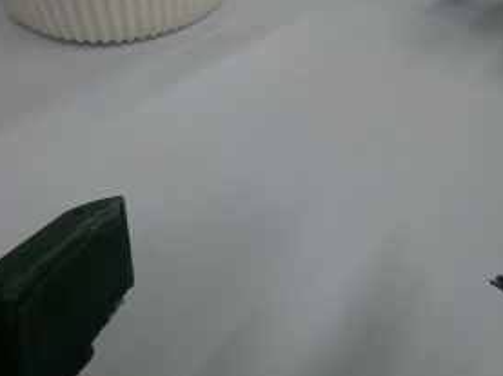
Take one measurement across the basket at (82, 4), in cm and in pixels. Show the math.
Actual size ≈ 12.7 cm
Opposite edges: (6, 5), (218, 5)
Size in pixels = 218 - 6 = 212 px
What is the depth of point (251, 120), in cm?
20.9
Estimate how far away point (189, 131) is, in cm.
19.7
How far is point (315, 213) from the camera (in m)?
0.173
